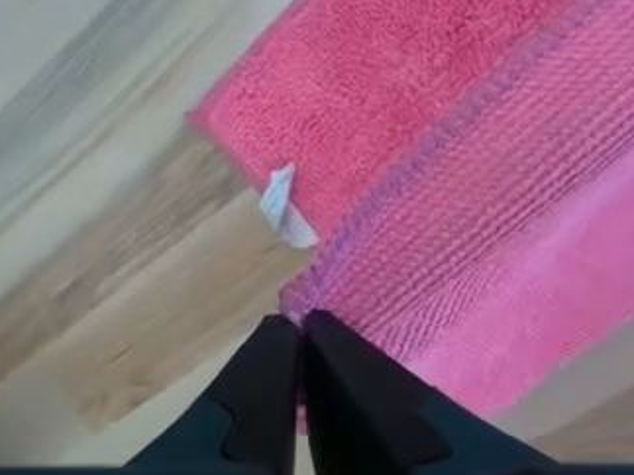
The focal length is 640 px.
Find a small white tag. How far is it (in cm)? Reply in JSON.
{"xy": [283, 216], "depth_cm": 23.3}
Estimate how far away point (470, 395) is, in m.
0.209
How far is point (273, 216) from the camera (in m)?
0.234
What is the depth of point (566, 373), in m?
0.214
